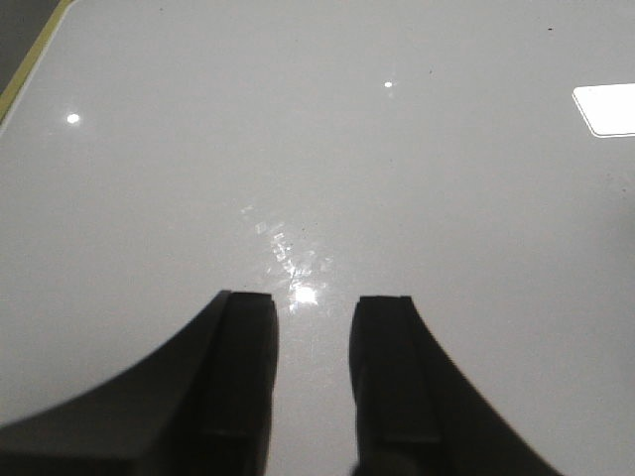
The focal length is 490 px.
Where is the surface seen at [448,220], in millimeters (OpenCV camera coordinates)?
(111, 4, 413)

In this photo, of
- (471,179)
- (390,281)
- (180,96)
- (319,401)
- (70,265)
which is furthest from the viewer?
(180,96)

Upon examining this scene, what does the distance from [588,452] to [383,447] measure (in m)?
0.295

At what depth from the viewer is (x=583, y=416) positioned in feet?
1.016

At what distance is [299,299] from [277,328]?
261 millimetres

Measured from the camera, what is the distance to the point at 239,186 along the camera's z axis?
45.4 centimetres

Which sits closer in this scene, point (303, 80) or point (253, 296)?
point (253, 296)

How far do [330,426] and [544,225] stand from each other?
0.776 ft

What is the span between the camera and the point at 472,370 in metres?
0.332

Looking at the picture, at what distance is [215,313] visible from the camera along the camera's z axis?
0.340 feet

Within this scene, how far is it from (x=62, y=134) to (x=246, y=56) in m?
0.224

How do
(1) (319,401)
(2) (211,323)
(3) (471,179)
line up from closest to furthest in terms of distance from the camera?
1. (2) (211,323)
2. (1) (319,401)
3. (3) (471,179)

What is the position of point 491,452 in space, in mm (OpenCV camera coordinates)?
(24, 33, 68)

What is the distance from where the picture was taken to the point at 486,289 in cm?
37.0

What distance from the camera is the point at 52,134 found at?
0.522 m

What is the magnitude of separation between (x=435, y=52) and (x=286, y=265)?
0.331m

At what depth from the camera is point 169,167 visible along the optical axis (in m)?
0.478

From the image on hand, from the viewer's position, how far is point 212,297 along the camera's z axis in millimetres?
382

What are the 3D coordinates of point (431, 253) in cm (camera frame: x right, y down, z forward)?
(9.1, 3.0, 39.3)

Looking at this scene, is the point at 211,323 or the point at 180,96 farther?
the point at 180,96

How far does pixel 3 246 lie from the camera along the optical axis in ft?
1.408

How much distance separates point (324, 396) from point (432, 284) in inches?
4.64
